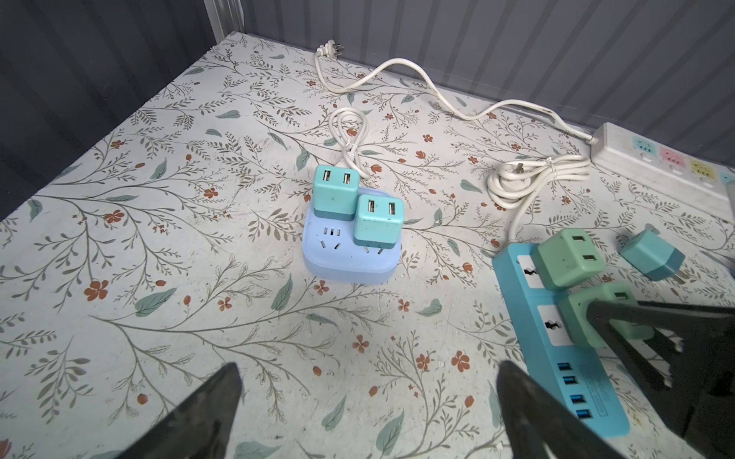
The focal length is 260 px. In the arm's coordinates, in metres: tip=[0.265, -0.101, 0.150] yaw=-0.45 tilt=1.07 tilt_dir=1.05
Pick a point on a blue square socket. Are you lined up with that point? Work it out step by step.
Blue square socket: pixel (345, 262)
Going straight down, the gripper lands at: (342, 401)
Error right in the picture ≈ -0.004 m
Error up in the picture ≈ 0.102 m
Picture right, in the arm's axes = (cos(yaw), sin(yaw)) = (cos(-0.45), sin(-0.45)) = (0.900, -0.435)
Picture up, in the arm's axes = (-sin(yaw), cos(yaw)) = (0.435, 0.900)
Move = error right × picture right + error up × picture up = -0.004 × (0.900, -0.435) + 0.102 × (0.435, 0.900) = (0.041, 0.094) m
Goal = tip + move = (0.265, -0.101) + (0.041, 0.094) = (0.306, -0.007) m
Length of the move = √(0.041² + 0.094²) = 0.103 m
Lined up (within 0.02 m)? 0.103 ≥ 0.02, so no
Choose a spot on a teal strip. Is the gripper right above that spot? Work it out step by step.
Teal strip: pixel (557, 358)
Going straight down, the gripper lands at: (342, 401)
Error right in the picture ≈ 0.182 m
Error up in the picture ≈ 0.028 m
Picture right, in the arm's axes = (cos(yaw), sin(yaw)) = (cos(-0.45), sin(-0.45)) = (0.900, -0.435)
Picture up, in the arm's axes = (-sin(yaw), cos(yaw)) = (0.435, 0.900)
Move = error right × picture right + error up × picture up = 0.182 × (0.900, -0.435) + 0.028 × (0.435, 0.900) = (0.176, -0.054) m
Goal = tip + move = (0.265, -0.101) + (0.176, -0.054) = (0.441, -0.155) m
Length of the move = √(0.176² + (-0.054)²) = 0.184 m
Lined up (within 0.02 m)? 0.184 ≥ 0.02, so no
